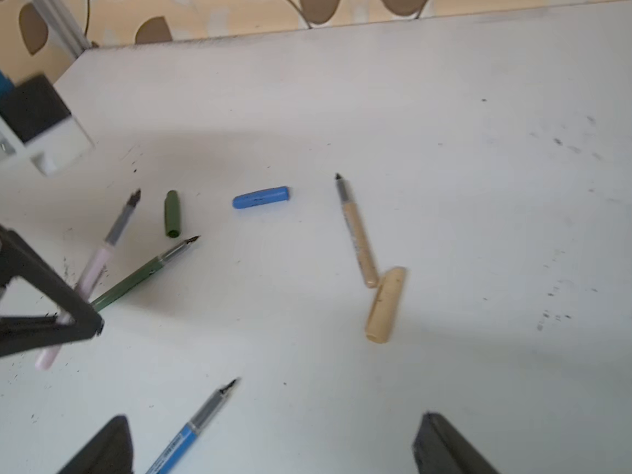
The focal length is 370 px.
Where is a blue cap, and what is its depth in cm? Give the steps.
Location: (268, 196)
Opposite edges: (232, 202), (289, 192)
Size in pixels = √((289 - 232)² + (202 - 192)²) = 58 px
Physical size ≈ 6.0 cm
Depth = focal length × physical size / size in pixels = 370 × 6.0 / 58 = 38.3 cm
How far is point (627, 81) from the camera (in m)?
0.34
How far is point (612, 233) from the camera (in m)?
0.27
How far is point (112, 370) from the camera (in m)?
0.32
